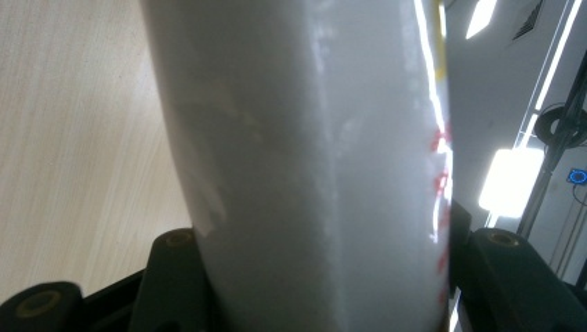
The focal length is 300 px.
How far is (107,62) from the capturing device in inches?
7.60

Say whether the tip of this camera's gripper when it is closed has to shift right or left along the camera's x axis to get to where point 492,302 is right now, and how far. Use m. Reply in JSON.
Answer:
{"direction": "right", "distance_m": 0.029}

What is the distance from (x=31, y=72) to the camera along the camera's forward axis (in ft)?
0.476

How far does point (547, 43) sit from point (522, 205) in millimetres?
1558

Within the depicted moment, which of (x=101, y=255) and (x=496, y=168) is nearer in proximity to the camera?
(x=101, y=255)

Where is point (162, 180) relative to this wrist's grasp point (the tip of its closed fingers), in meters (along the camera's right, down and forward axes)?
(-0.153, 0.010, 0.221)

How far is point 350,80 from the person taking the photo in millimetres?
50

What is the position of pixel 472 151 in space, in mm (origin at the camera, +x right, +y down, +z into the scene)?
(1617, -130, 2690)

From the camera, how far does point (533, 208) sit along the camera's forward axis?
8.458 ft

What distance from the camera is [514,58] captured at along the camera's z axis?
2.806 meters

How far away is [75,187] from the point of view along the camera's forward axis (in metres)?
0.199

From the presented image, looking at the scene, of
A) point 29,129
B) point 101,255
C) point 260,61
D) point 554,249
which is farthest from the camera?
point 554,249

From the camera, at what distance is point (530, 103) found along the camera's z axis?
8.972 ft

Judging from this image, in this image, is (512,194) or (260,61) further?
(512,194)

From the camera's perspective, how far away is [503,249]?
6.7cm

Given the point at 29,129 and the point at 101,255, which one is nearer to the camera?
the point at 29,129

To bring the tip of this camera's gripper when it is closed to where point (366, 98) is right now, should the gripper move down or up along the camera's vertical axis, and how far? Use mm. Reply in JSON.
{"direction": "up", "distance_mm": 18}

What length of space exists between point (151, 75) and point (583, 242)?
3.521 metres

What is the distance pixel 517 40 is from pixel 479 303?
3.674 metres

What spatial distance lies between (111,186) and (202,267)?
21.4cm

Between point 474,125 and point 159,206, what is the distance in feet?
9.886

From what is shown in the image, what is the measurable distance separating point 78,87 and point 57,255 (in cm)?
11.5

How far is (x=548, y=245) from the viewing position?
2536 mm

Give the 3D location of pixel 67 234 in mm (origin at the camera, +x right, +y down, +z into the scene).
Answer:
(-155, 47, 205)

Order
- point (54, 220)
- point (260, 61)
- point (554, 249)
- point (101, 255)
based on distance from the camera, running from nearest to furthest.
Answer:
point (260, 61), point (54, 220), point (101, 255), point (554, 249)

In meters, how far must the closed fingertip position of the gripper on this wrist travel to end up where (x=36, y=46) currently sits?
0.151

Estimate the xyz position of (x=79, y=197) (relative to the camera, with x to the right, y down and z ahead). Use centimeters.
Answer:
(-14.7, 2.2, 20.6)
